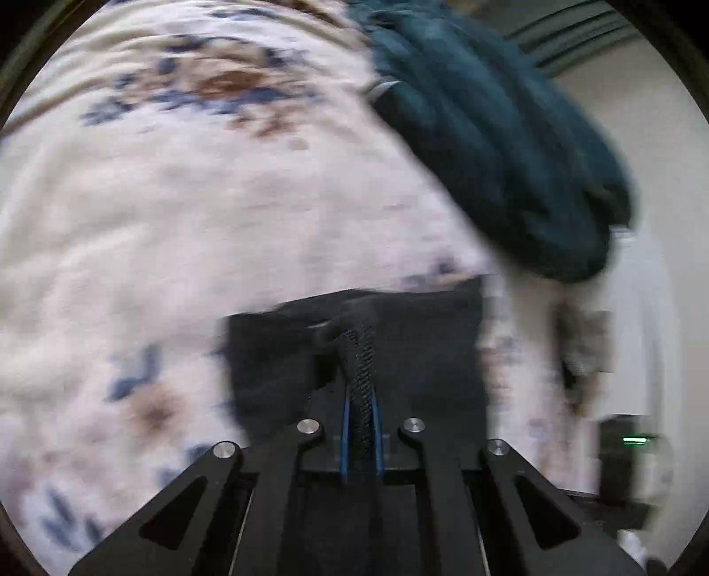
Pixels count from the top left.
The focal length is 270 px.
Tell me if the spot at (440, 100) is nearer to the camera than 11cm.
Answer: no
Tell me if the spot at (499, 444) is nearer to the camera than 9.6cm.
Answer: yes
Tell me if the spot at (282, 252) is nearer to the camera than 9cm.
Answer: no
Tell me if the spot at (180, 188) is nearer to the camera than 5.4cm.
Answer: no
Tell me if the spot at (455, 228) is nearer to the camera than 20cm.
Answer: no
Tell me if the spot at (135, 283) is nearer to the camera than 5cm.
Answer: no
